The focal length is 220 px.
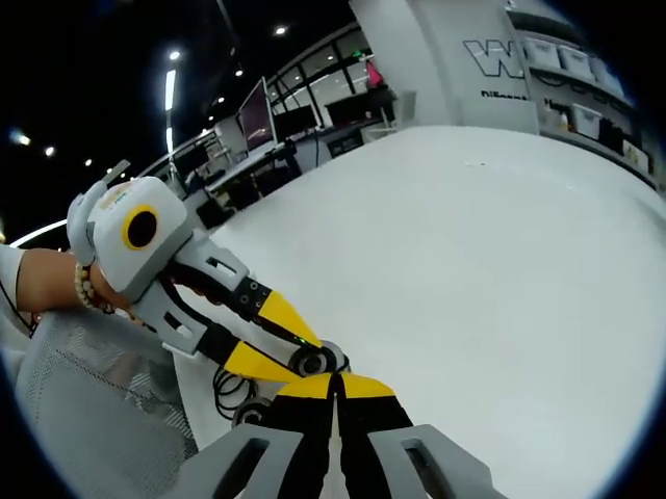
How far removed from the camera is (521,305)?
0.404 feet

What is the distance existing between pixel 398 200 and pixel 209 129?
164.87 inches

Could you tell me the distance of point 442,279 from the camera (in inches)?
6.78

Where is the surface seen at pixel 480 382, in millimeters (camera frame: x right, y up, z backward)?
(90, -75, -101)

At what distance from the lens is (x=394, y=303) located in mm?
173

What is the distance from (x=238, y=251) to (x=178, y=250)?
8.74 inches

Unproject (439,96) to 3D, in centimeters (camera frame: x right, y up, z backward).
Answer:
(71.8, 115.9, -108.1)

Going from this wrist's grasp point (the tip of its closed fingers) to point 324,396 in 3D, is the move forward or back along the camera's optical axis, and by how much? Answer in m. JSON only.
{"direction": "back", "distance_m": 0.048}

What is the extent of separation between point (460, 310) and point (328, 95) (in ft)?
11.325

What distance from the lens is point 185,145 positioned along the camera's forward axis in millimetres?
2813

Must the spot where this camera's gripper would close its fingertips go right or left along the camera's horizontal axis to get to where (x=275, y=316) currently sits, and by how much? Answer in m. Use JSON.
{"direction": "left", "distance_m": 0.043}

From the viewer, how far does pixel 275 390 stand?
144 mm

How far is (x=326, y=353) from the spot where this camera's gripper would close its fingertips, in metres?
0.015

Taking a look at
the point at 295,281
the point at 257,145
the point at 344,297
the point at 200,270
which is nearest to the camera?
the point at 200,270

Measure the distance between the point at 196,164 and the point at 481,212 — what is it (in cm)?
290.6

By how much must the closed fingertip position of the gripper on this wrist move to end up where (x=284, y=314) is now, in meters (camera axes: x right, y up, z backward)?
(-0.037, 0.028, -0.012)

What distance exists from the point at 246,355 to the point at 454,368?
13.1 centimetres

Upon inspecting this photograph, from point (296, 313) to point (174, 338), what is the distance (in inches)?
3.36

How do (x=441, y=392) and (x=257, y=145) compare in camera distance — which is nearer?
(x=441, y=392)

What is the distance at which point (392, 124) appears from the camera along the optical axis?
5.072ft

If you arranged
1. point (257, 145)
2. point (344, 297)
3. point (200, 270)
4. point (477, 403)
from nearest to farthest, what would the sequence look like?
1. point (477, 403)
2. point (200, 270)
3. point (344, 297)
4. point (257, 145)

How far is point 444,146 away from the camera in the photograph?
0.439 metres

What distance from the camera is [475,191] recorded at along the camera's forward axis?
25.4 centimetres

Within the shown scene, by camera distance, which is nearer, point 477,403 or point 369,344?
point 477,403

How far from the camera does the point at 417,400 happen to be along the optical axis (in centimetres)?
11.0

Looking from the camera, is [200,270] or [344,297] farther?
[344,297]

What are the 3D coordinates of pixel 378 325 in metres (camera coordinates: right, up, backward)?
(0.032, -0.048, -0.162)
